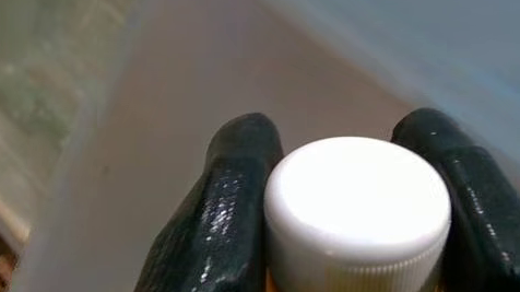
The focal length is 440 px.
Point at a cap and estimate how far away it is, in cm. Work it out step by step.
Position in the image: (358, 206)
Opposite edges: (269, 235), (446, 235)
Size in the image = 446 - 269 = 177 px
Physical size ≈ 2.5 cm
Depth = focal length * physical size / size in the image = 440 * 2.5 / 177 = 6.2 cm
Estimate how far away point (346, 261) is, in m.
0.058
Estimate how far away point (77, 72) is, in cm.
54.8
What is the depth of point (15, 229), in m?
0.469
